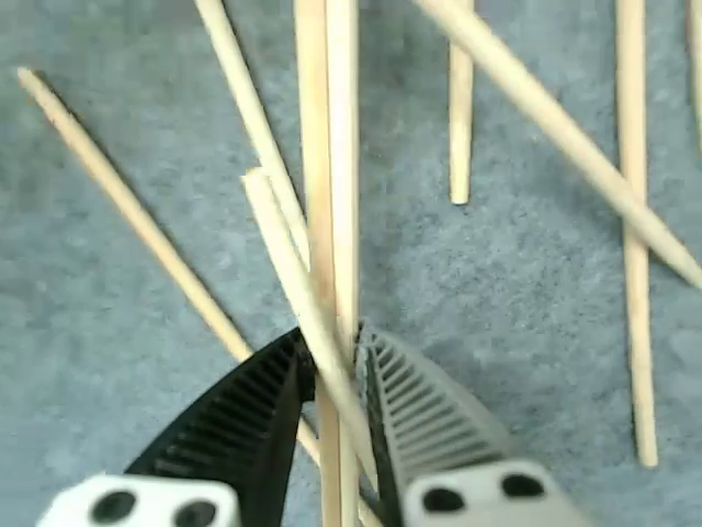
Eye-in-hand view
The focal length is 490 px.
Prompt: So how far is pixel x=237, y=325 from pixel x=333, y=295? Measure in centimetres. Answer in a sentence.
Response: In the real scene, pixel x=237, y=325 and pixel x=333, y=295 are separated by 4.8 cm, point to point.

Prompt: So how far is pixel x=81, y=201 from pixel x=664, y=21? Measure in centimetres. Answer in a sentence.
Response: In the real scene, pixel x=81, y=201 and pixel x=664, y=21 are separated by 15.4 cm, point to point.

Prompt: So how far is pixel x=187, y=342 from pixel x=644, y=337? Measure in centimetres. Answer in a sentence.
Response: In the real scene, pixel x=187, y=342 and pixel x=644, y=337 are separated by 13.9 cm, point to point.

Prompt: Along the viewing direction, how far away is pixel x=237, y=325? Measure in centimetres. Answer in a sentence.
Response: The camera sees pixel x=237, y=325 at a depth of 15.4 cm.

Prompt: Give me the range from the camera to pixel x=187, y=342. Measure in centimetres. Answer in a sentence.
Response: Pixel x=187, y=342 is at a depth of 15.8 cm.

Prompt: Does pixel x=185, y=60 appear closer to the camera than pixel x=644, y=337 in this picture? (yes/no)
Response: yes

